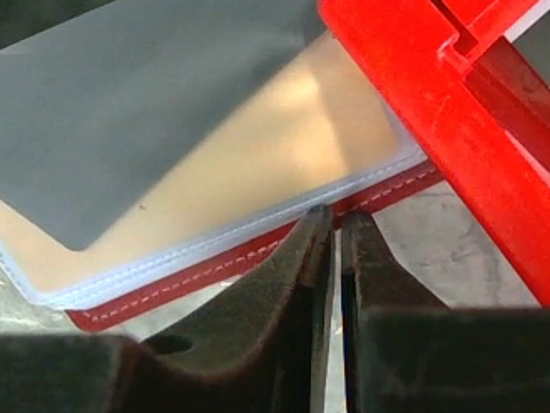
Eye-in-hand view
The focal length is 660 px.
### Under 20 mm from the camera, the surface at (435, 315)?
nope

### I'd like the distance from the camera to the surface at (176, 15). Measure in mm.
about 126 mm

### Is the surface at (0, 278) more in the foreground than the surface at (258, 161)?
nope

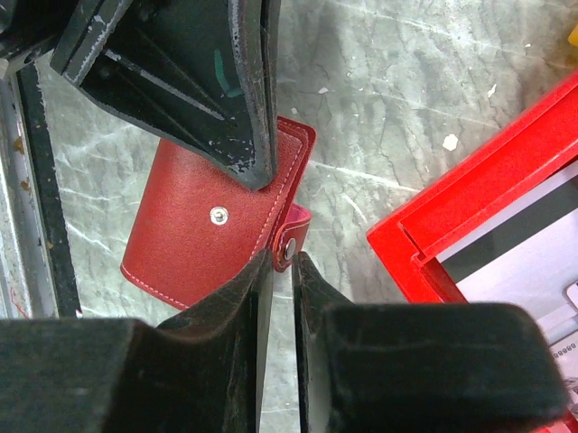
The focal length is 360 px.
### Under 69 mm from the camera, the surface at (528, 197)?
nope

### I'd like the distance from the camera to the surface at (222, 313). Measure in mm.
about 84 mm

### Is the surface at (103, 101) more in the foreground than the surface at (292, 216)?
yep

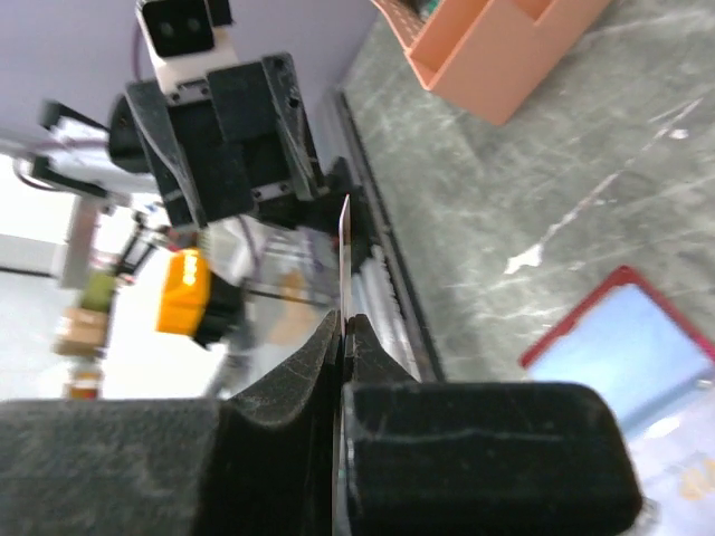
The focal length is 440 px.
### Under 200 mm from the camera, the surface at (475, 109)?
nope

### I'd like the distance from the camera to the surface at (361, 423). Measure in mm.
about 33 mm

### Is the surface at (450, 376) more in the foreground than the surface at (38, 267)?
yep

